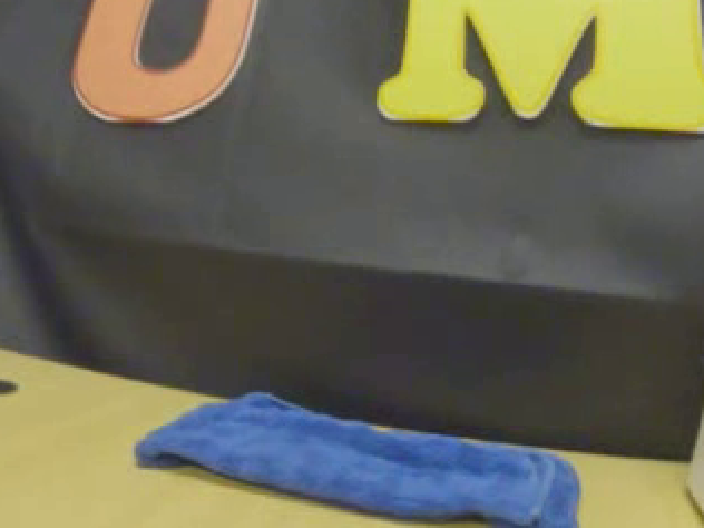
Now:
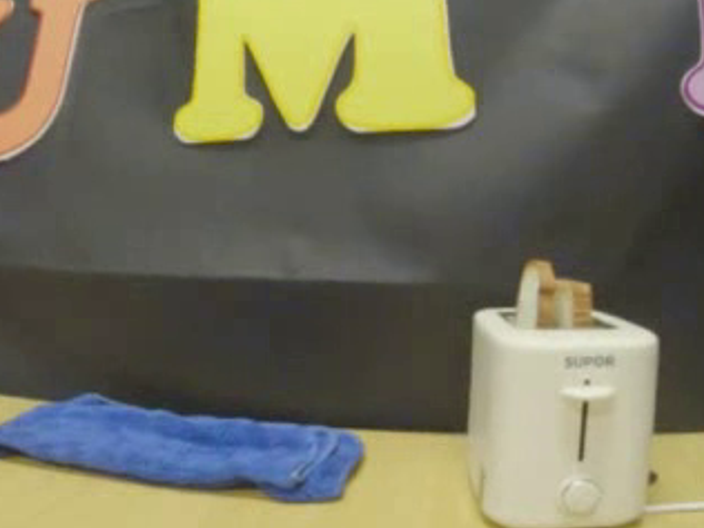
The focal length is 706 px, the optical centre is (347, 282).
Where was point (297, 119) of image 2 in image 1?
[525, 105]
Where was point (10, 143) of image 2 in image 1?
[176, 104]
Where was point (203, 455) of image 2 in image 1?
[416, 480]
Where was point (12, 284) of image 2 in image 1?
[170, 262]
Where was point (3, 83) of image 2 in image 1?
[169, 38]
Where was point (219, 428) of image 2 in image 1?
[425, 447]
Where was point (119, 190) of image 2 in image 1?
[306, 166]
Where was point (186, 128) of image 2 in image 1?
[392, 103]
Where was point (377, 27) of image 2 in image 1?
[622, 14]
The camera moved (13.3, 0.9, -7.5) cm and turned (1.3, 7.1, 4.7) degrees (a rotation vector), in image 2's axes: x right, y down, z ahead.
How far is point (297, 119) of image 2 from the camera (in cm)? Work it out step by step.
In image 1: (525, 105)
Lens distortion: too large to triangulate
Depth: about 74.8 cm
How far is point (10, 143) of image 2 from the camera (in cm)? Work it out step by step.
In image 1: (176, 104)
Lens distortion: too large to triangulate
Depth: about 85.3 cm
